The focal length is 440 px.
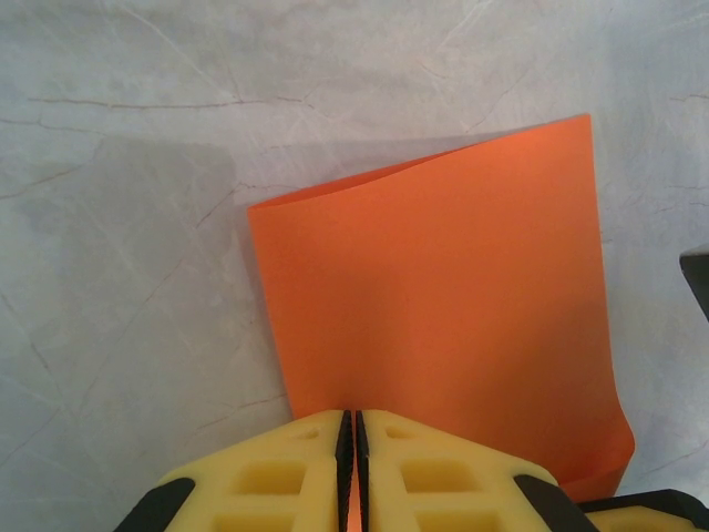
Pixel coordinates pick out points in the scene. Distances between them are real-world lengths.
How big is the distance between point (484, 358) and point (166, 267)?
0.251 feet

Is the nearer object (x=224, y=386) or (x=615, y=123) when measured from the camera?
(x=224, y=386)

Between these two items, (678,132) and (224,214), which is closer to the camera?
(224,214)

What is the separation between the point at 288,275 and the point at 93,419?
4.2 cm

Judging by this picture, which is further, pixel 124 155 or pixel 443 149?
pixel 443 149

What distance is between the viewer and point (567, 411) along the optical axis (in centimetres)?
12.4

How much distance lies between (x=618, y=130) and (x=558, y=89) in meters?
0.025

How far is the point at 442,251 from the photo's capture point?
9.8 cm

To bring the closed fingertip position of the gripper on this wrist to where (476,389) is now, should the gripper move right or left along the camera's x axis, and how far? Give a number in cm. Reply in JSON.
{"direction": "right", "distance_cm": 3.1}

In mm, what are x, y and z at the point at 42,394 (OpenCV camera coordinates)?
(-50, 21, 70)

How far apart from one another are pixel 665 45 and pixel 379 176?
99mm

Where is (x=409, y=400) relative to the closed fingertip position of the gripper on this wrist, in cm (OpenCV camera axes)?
(1.3, -0.4, 0.7)

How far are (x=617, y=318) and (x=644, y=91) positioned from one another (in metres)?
0.065

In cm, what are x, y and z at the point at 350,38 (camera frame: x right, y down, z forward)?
(0.0, -4.4, 8.4)

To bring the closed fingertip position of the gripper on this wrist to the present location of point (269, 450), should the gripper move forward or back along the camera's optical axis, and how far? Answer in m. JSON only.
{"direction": "back", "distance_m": 0.022}

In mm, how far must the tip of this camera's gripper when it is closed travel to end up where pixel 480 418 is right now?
37

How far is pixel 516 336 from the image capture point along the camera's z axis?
0.111 meters

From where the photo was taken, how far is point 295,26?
7.9cm

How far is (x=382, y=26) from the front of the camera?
0.086m

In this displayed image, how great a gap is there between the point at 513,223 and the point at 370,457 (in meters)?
0.066

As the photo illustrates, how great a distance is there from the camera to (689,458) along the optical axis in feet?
0.504

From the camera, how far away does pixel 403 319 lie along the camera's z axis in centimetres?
9.6

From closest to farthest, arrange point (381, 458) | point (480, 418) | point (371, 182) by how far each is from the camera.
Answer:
point (381, 458)
point (371, 182)
point (480, 418)

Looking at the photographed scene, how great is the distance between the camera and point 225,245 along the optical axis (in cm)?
7.9

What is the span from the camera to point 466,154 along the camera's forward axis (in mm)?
97

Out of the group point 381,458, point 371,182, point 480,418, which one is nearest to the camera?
point 381,458

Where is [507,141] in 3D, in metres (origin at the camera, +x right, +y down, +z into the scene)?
(0.037, -0.029, 0.101)
